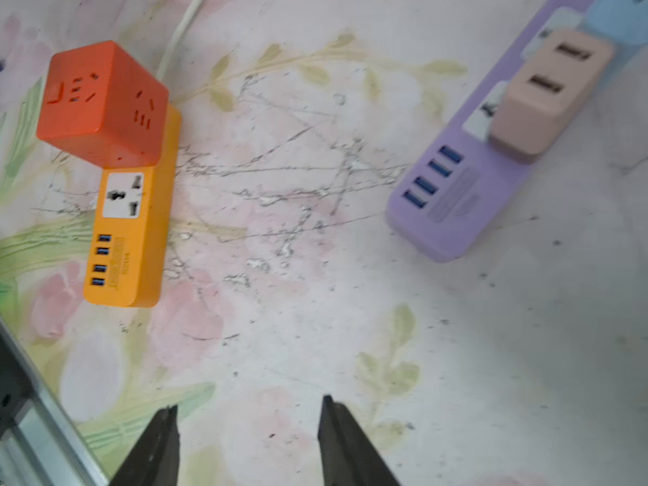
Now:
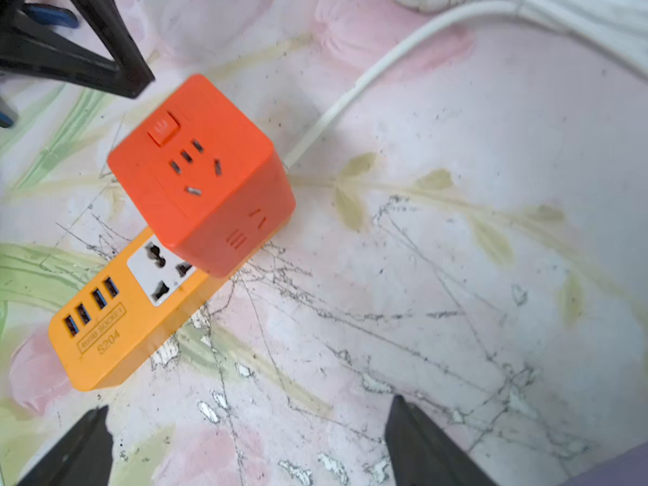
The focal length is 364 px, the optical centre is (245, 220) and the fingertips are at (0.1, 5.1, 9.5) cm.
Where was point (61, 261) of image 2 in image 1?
[43, 231]
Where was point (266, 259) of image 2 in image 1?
[179, 158]
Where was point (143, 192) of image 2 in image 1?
[57, 136]
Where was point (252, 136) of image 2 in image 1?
[103, 56]
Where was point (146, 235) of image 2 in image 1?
[103, 186]
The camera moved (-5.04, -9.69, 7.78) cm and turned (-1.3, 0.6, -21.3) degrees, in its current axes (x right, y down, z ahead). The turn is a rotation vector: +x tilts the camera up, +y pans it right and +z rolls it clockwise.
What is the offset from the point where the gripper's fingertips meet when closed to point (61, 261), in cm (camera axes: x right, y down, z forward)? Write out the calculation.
Same point in image 1: (43, 231)
Lens distortion: small
With the camera's turn undone = (43, 231) rotated by (1.3, -0.6, 21.3) degrees = (49, 148)
Shift in y = 148 − 261 = -113 px
Pixels from centre = 148 − 220 = -72 px
Depth = (focal length × move down − pixels from centre × move ahead) / shift = (364 × (-9.69) − (-72) × 7.78) / (-113) = (-3527.16 − (-560.16)) / (-113) = -2967 / (-113) = 26.3 cm
Right of the camera ≈ -13.3 cm
Down from the camera ≈ 2.8 cm
Offset = (right, down, depth) − fingertips = (-13.3, 2.8, 26.3) − (0.1, 5.1, 9.5) = (-13.4, -2.3, 16.8) cm
Between the fingers? no
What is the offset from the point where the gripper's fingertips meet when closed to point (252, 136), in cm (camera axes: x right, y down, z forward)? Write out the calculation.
Same point in image 1: (103, 56)
Lens distortion: small, but non-square pixels can throw off triangulation
Depth by eye ≈ 15.1 cm
Right of the camera ≈ 0.3 cm
Down from the camera ≈ -3.2 cm
Offset = (right, down, depth) − fingertips = (0.3, -3.2, 15.1) − (0.1, 5.1, 9.5) = (0.2, -8.3, 5.6) cm
Between the fingers? no
